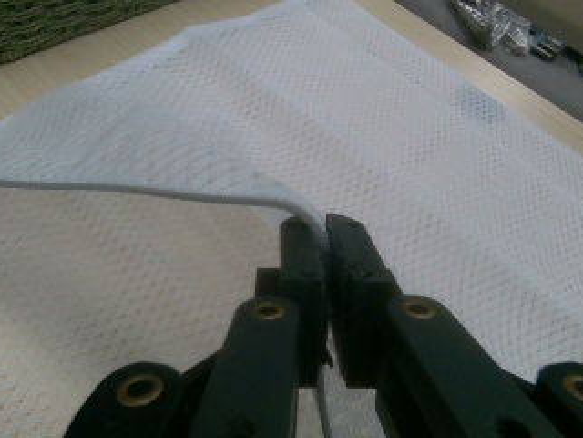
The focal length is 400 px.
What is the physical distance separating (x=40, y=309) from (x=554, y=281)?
30.5 centimetres

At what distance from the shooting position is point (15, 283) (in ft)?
0.611

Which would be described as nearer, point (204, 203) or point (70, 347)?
point (70, 347)

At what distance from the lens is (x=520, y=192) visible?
306mm

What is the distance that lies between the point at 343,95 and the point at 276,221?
138mm

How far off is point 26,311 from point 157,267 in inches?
2.46

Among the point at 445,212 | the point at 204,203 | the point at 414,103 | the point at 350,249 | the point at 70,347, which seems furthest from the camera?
the point at 414,103

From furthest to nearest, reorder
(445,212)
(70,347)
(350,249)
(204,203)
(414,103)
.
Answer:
(414,103), (445,212), (204,203), (70,347), (350,249)

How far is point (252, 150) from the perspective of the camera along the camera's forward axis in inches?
10.51

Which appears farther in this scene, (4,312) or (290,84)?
(290,84)

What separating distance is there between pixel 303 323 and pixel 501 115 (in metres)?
0.348

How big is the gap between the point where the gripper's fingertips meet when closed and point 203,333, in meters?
0.108

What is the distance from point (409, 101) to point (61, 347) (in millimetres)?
303

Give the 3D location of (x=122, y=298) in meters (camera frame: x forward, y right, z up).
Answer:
(0.194, -0.084, -0.040)

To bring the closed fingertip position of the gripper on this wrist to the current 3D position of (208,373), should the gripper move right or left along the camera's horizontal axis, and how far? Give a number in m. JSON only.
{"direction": "left", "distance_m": 0.020}

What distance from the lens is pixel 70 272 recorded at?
194 millimetres

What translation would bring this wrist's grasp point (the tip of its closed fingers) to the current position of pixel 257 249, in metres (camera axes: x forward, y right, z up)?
(0.115, -0.025, -0.009)

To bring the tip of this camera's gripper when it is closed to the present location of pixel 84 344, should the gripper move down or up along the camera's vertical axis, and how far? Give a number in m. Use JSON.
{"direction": "down", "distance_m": 0.049}

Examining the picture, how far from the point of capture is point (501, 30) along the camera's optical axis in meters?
1.761

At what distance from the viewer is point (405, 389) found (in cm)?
6.5

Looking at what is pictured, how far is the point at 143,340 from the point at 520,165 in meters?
0.307

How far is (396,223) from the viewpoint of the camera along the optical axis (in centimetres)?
26.2

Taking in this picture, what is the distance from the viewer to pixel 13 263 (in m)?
0.191

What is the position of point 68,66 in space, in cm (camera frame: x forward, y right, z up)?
(27.4, -15.8, 10.8)

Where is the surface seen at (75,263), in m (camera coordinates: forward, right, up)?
(0.198, -0.110, -0.023)

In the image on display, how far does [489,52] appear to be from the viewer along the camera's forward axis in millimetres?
1762
